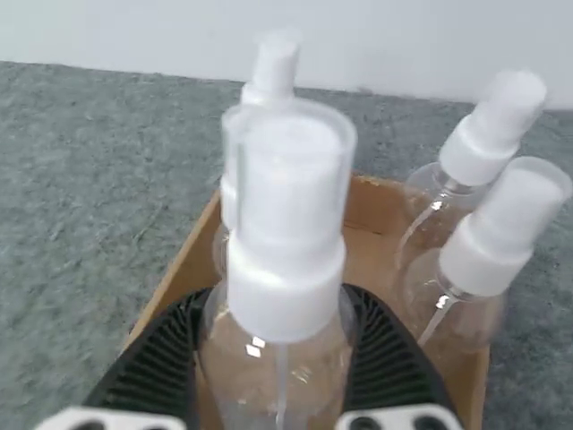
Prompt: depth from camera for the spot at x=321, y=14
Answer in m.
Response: 0.442

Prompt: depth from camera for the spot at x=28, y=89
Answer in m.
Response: 0.482

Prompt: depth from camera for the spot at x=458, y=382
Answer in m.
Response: 0.236

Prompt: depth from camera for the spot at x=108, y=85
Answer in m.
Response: 0.482

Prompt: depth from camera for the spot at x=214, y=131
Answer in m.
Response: 0.438

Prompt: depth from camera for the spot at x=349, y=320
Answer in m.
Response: 0.116

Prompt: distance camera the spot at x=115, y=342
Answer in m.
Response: 0.291

